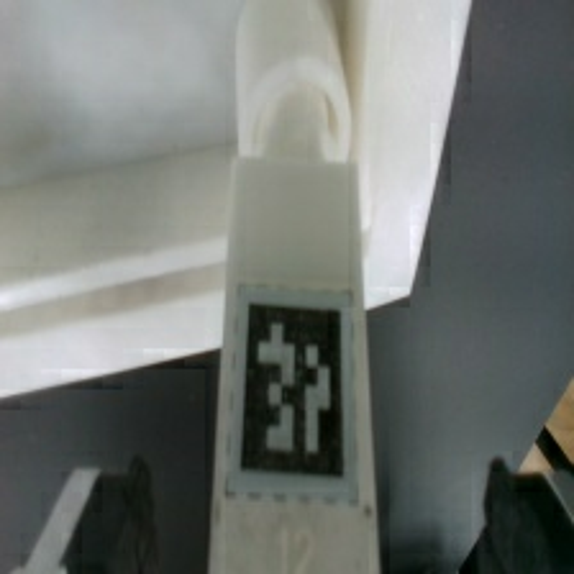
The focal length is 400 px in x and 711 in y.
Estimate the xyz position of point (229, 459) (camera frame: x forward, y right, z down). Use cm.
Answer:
(7.8, -1.2, 1.9)

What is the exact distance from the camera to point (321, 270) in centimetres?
9.0

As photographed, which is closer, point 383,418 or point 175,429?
point 175,429

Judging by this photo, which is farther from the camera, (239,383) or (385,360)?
(385,360)

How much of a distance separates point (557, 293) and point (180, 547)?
286 millimetres

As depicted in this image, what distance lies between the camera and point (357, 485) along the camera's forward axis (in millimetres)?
78

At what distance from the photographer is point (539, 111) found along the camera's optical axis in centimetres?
16.6

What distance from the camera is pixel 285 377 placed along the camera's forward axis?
8.3 cm

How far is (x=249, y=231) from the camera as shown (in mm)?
92

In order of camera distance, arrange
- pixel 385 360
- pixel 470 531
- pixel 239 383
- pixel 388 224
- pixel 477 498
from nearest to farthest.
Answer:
1. pixel 239 383
2. pixel 388 224
3. pixel 385 360
4. pixel 477 498
5. pixel 470 531

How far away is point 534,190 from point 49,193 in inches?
7.95

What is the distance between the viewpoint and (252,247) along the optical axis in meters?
0.091

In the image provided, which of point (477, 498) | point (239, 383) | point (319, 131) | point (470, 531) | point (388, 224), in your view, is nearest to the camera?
point (239, 383)

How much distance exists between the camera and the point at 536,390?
28.6 cm

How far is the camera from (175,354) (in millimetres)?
154

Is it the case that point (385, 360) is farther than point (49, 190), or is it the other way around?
point (385, 360)

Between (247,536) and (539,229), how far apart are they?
18.7 cm

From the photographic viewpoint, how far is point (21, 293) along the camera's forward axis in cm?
13.4

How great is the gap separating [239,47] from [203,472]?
0.632 feet

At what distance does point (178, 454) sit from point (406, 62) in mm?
204

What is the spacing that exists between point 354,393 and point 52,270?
0.347ft

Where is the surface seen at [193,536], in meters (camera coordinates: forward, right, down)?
(0.325, -0.078, 0.115)

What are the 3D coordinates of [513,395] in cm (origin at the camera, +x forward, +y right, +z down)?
(28.5, 15.6, 4.5)
